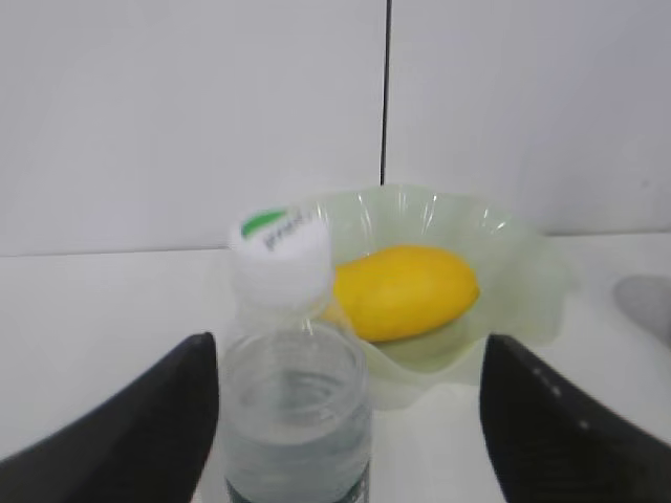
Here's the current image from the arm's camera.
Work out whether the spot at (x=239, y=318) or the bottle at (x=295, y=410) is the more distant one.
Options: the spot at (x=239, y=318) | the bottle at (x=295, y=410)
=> the spot at (x=239, y=318)
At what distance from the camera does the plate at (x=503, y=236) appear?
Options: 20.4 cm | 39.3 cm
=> 39.3 cm
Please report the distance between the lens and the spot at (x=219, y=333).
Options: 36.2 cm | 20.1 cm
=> 36.2 cm
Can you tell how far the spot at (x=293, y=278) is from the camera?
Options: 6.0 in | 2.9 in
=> 6.0 in
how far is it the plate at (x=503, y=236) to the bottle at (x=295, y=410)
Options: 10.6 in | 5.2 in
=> 10.6 in
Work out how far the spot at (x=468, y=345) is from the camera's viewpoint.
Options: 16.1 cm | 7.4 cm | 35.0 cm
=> 35.0 cm
